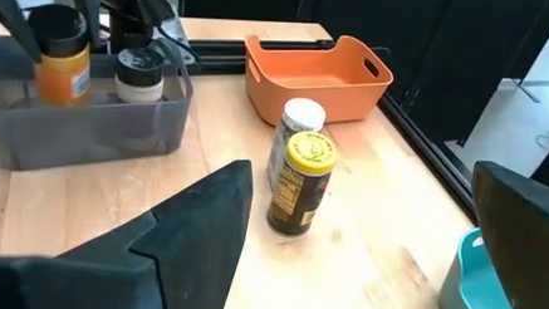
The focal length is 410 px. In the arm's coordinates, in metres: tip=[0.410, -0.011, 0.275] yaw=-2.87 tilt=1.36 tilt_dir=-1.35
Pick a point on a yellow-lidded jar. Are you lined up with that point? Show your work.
Yellow-lidded jar: at (309, 163)
Going straight down, the gripper lands: below the picture
Offset right in the picture ≈ 0.009 m
Offset up in the picture ≈ 0.201 m
Picture right, in the arm's axes = (cos(yaw), sin(yaw)) = (cos(-2.87), sin(-2.87)) = (-0.963, -0.268)
Picture up, in the arm's axes = (-sin(yaw), cos(yaw)) = (0.268, -0.963)
Move = offset right × picture right + offset up × picture up = 0.009 × (-0.963, -0.268) + 0.201 × (0.268, -0.963) = (0.045, -0.196) m
Target = tip + move = (0.410, -0.011) + (0.045, -0.196) = (0.455, -0.207) m
Length of the move = √(0.045² + (-0.196)²) = 0.201 m
Lined up (within 0.02 m)? 0.201 ≥ 0.02, so no
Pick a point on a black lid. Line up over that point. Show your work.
Black lid: at (58, 23)
Going straight down, the gripper lands: below the picture
Offset right in the picture ≈ -0.229 m
Offset up in the picture ≈ 0.257 m
Picture right, in the arm's axes = (cos(yaw), sin(yaw)) = (cos(-2.87), sin(-2.87)) = (-0.963, -0.268)
Picture up, in the arm's axes = (-sin(yaw), cos(yaw)) = (0.268, -0.963)
Move = offset right × picture right + offset up × picture up = -0.229 × (-0.963, -0.268) + 0.257 × (0.268, -0.963) = (0.289, -0.186) m
Target = tip + move = (0.410, -0.011) + (0.289, -0.186) = (0.699, -0.197) m
Length of the move = √(0.289² + (-0.186)²) = 0.344 m
Lined up already (within 0.02 m)? 0.344 ≥ 0.02, so no
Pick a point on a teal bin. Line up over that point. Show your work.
Teal bin: at (465, 308)
Going straight down, the gripper lands: below the picture
Offset right in the picture ≈ 0.164 m
Offset up in the picture ≈ 0.119 m
Picture right, in the arm's axes = (cos(yaw), sin(yaw)) = (cos(-2.87), sin(-2.87)) = (-0.963, -0.268)
Picture up, in the arm's axes = (-sin(yaw), cos(yaw)) = (0.268, -0.963)
Move = offset right × picture right + offset up × picture up = 0.164 × (-0.963, -0.268) + 0.119 × (0.268, -0.963) = (-0.126, -0.159) m
Target = tip + move = (0.410, -0.011) + (-0.126, -0.159) = (0.284, -0.170) m
Length of the move = √((-0.126)² + (-0.159)²) = 0.203 m
Lined up already (within 0.02 m)? 0.203 ≥ 0.02, so no
